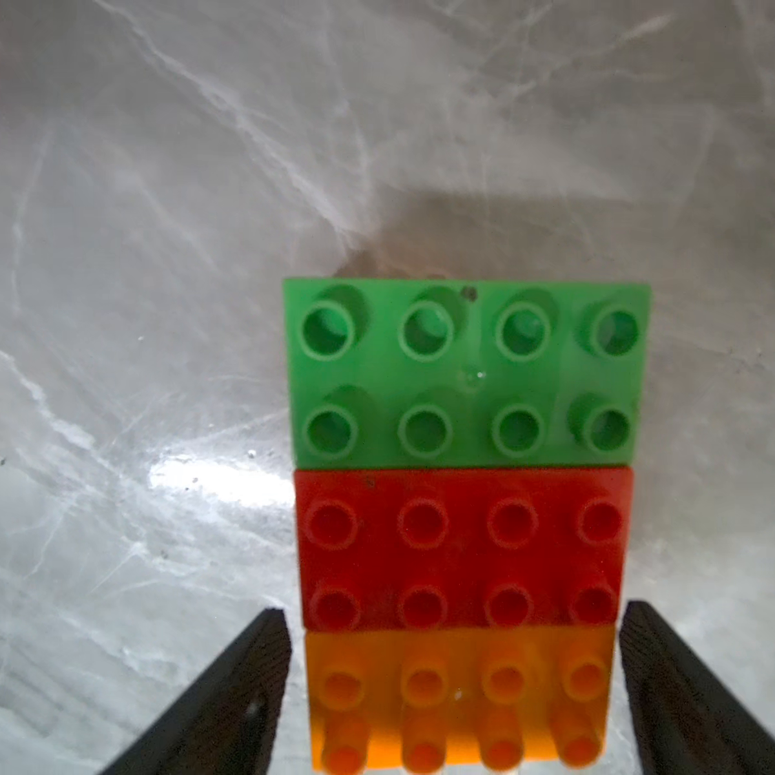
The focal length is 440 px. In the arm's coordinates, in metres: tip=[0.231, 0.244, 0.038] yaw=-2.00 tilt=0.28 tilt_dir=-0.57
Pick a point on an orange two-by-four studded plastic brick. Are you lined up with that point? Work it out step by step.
Orange two-by-four studded plastic brick: at (458, 699)
Going straight down, the gripper lands at: (445, 634)
Gap right in the picture ≈ 0.002 m
Gap up in the picture ≈ -0.007 m
Picture right, in the arm's axes = (cos(yaw), sin(yaw)) = (cos(-2.00), sin(-2.00)) = (-0.416, -0.909)
Picture up, in the arm's axes = (-sin(yaw), cos(yaw)) = (0.909, -0.416)
Move = gap right × picture right + gap up × picture up = 0.002 × (-0.416, -0.909) + (-0.007) × (0.909, -0.416) = (-0.007, 0.001) m
Target = tip + move = (0.231, 0.244) + (-0.007, 0.001) = (0.224, 0.245) m
Distance to move = √((-0.007)² + 0.001²) = 0.007 m
Lined up (within 0.02 m)? 0.007 < 0.02, so yes
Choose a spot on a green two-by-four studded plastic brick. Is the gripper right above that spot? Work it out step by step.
Green two-by-four studded plastic brick: at (467, 372)
Going straight down, the gripper lands at: (445, 634)
Gap right in the picture ≈ 0.002 m
Gap up in the picture ≈ 0.055 m
Picture right, in the arm's axes = (cos(yaw), sin(yaw)) = (cos(-2.00), sin(-2.00)) = (-0.416, -0.909)
Picture up, in the arm's axes = (-sin(yaw), cos(yaw)) = (0.909, -0.416)
Move = gap right × picture right + gap up × picture up = 0.002 × (-0.416, -0.909) + 0.055 × (0.909, -0.416) = (0.049, -0.025) m
Target = tip + move = (0.231, 0.244) + (0.049, -0.025) = (0.280, 0.219) m
Distance to move = √(0.049² + (-0.025)²) = 0.055 m
Lined up (within 0.02 m)? 0.055 ≥ 0.02, so no
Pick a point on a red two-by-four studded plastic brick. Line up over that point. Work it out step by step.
Red two-by-four studded plastic brick: at (462, 550)
Going straight down, the gripper lands at: (445, 634)
Gap right in the picture ≈ 0.002 m
Gap up in the picture ≈ 0.024 m
Picture right, in the arm's axes = (cos(yaw), sin(yaw)) = (cos(-2.00), sin(-2.00)) = (-0.416, -0.909)
Picture up, in the arm's axes = (-sin(yaw), cos(yaw)) = (0.909, -0.416)
Move = gap right × picture right + gap up × picture up = 0.002 × (-0.416, -0.909) + 0.024 × (0.909, -0.416) = (0.021, -0.012) m
Target = tip + move = (0.231, 0.244) + (0.021, -0.012) = (0.252, 0.232) m
Distance to move = √(0.021² + (-0.012)²) = 0.024 m
Lined up already (within 0.02 m)? 0.024 ≥ 0.02, so no
